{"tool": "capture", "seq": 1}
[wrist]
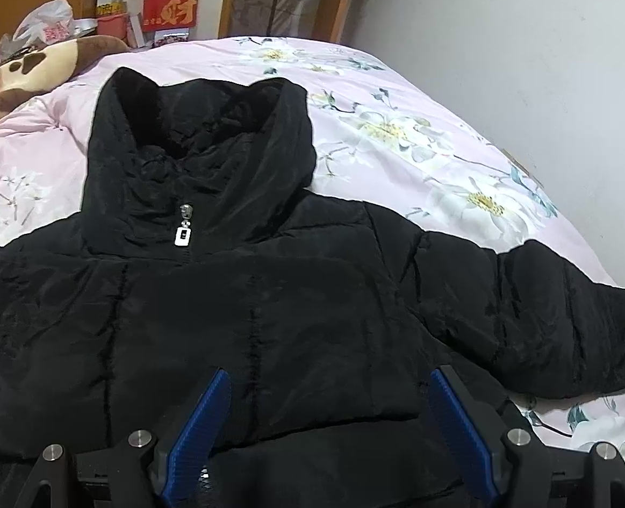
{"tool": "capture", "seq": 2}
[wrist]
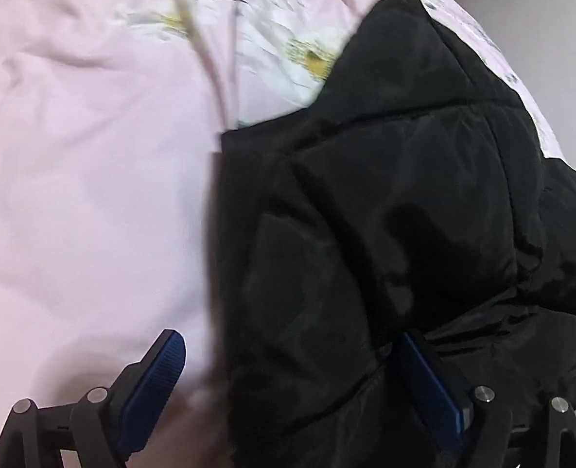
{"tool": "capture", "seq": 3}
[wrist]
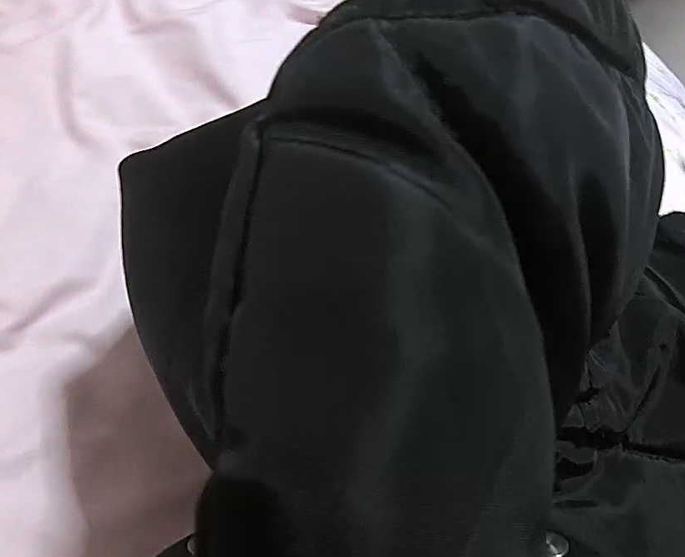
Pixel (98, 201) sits 22.4 centimetres from the camera.
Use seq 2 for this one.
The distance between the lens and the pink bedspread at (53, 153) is 12.8 centimetres.
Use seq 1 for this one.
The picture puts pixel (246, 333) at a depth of 20.9 centimetres.
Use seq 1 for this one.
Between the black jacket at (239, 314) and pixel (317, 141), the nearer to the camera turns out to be the black jacket at (239, 314).
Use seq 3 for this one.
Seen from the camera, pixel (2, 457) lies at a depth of 15.4 centimetres.
